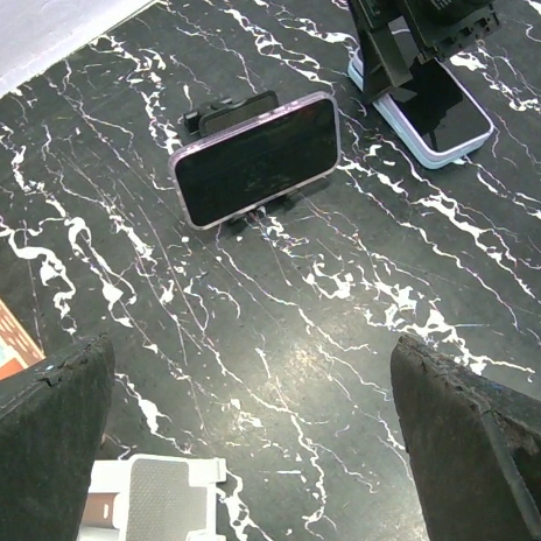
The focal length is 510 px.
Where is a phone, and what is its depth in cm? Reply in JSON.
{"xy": [262, 157], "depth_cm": 41.9}
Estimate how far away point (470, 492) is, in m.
0.094
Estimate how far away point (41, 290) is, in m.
0.438
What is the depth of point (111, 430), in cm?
39.5
